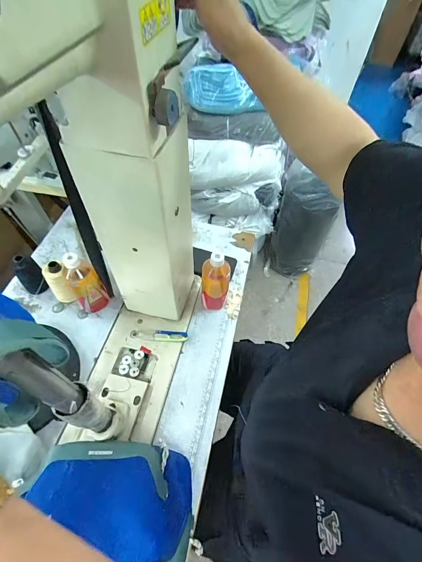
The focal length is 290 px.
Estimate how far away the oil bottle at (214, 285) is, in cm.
69.8
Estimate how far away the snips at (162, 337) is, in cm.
71.6
